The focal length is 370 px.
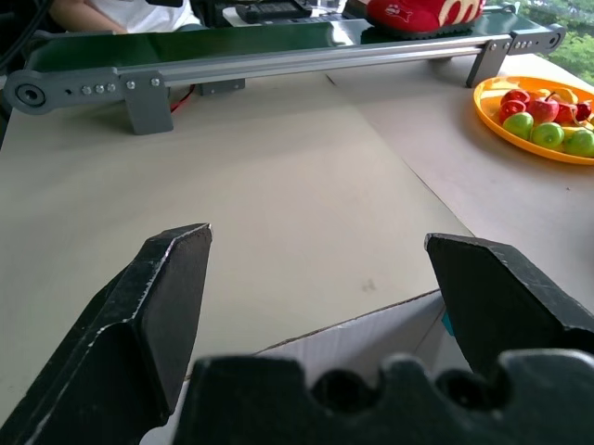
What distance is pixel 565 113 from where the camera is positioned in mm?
416

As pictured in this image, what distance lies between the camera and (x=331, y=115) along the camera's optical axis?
1.390 ft

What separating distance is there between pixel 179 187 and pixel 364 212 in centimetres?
16.3

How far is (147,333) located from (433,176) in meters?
0.343

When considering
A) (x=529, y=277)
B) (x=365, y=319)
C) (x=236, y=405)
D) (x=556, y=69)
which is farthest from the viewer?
(x=556, y=69)

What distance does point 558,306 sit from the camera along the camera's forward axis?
0.198ft

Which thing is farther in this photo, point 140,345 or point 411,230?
point 411,230

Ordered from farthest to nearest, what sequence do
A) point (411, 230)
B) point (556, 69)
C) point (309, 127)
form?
point (556, 69)
point (309, 127)
point (411, 230)

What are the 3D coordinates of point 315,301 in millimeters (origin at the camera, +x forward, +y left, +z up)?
(248, -15, -54)

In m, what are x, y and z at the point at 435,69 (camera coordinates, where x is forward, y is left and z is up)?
(0.530, -0.208, 0.223)

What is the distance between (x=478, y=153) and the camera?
391 mm

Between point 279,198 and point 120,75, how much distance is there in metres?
0.180

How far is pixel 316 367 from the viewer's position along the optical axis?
18.3 centimetres

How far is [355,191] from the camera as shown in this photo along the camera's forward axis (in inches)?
13.16

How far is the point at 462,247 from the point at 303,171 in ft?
0.891

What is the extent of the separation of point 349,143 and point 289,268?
0.180 m

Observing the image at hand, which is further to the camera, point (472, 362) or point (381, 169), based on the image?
point (381, 169)

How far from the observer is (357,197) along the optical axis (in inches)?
12.91

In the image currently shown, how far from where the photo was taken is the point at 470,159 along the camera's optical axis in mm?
381

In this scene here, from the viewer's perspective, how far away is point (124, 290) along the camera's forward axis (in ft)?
0.208

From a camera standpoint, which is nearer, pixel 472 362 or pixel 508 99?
pixel 472 362

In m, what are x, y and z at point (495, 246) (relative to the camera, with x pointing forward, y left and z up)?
(0.076, -0.042, -0.005)

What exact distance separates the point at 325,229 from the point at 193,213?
0.109 meters
